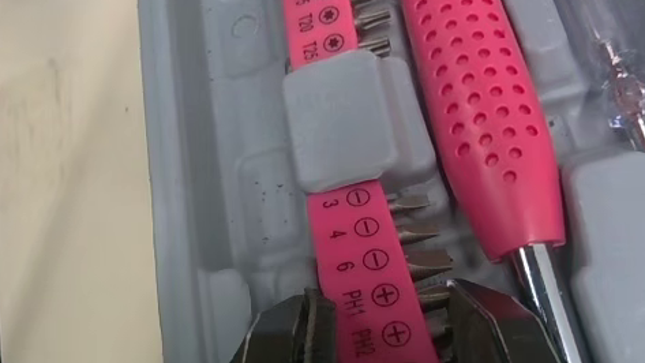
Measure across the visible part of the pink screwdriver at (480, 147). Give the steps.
Actual size ~ 2.1 cm
Opposite edges: (440, 159), (547, 129)
Apparent size = sqrt((547 - 440)**2 + (159 - 129)**2) = 111 px
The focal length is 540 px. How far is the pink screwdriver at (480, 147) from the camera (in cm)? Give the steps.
Depth = focal length * actual size / apparent size = 540 * 2.1 / 111 = 10.2 cm
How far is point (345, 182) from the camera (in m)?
0.110
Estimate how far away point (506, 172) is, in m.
0.102
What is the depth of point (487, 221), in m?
0.102
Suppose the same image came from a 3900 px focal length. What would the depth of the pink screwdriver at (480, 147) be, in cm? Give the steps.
Depth = focal length * actual size / apparent size = 3900 * 2.1 / 111 = 73.8 cm
